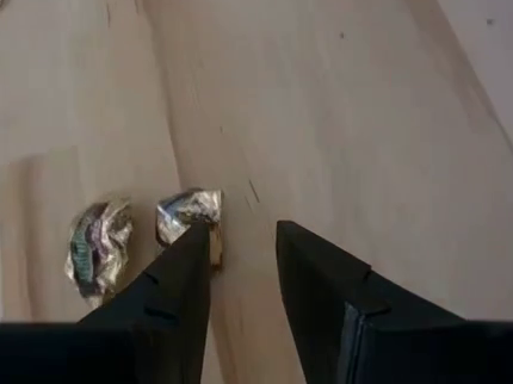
the gold foil-wrapped candy at x=103, y=227 offset from the jaw tips along pointing direction (centimeters): 4.3
left or right from the fingertips to the gold foil-wrapped candy at x=103, y=227: left
